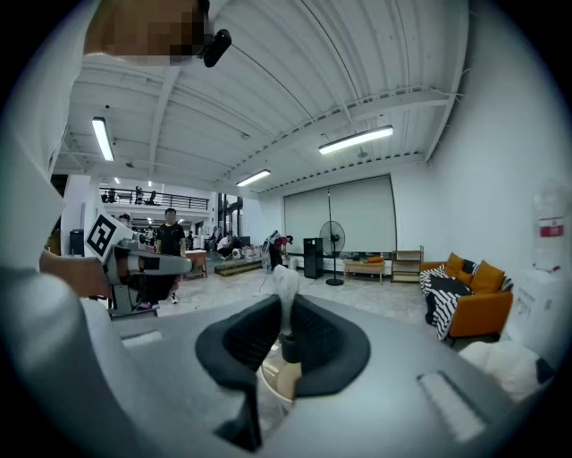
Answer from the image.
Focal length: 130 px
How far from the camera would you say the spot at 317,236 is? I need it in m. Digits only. 4.32
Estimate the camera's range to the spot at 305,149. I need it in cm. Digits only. 269
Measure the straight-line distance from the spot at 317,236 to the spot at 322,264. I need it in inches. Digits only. 40
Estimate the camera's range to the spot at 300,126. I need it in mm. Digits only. 1967
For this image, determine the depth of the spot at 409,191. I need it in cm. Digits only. 259
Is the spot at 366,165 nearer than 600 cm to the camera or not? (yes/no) Yes.
